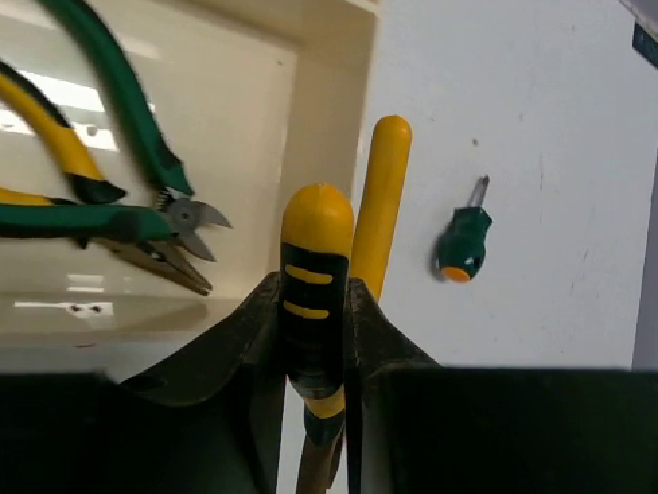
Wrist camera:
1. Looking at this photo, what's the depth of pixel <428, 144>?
~402mm.
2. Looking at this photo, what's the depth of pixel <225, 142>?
~293mm.
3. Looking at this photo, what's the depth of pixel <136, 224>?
~239mm.
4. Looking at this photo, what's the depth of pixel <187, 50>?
~274mm.
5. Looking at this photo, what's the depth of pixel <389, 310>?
~392mm.
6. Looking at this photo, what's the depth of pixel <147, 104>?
~246mm.
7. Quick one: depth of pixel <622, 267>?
~639mm.
